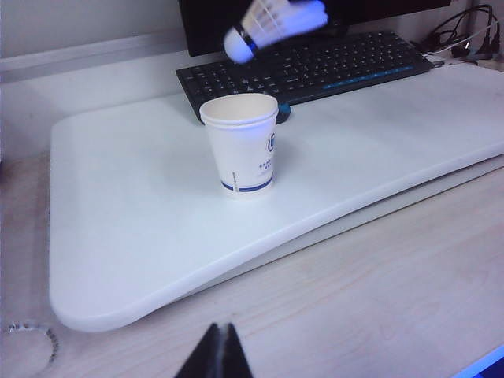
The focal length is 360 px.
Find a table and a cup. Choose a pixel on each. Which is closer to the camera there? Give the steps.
Table: at (142, 213), depth ≈ 36.4 cm
Cup: at (240, 144), depth ≈ 32.3 cm
Compare the depths: 32.3 < 36.4
Answer: cup
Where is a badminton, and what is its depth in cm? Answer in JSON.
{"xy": [272, 24], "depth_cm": 30.8}
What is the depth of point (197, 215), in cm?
35.5
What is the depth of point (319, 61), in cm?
63.3
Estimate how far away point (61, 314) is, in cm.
26.8
